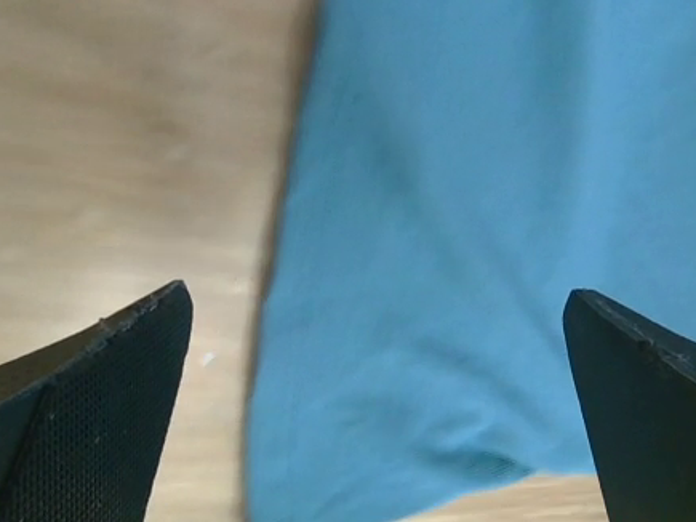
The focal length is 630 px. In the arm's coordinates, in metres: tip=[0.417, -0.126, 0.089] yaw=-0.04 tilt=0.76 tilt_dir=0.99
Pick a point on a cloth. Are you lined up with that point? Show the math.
Cloth: pixel (610, 64)
Spot straight below the gripper: (285, 228)
Gap right in the image ≈ 0.140 m
Gap up in the image ≈ 0.056 m
Image right, in the arm's axes = (cos(yaw), sin(yaw)) = (cos(-0.04), sin(-0.04)) = (0.999, -0.040)
Image up, in the arm's axes = (-sin(yaw), cos(yaw)) = (0.040, 0.999)
Move = gap right · image right + gap up · image up = 0.140 · (0.999, -0.040) + 0.056 · (0.040, 0.999) = (0.142, 0.050) m
Target = tip + move = (0.417, -0.126) + (0.142, 0.050) = (0.559, -0.076) m
Length of the move = √(0.142² + 0.050²) = 0.151 m
Lined up (within 0.02 m)? 0.151 ≥ 0.02, so no
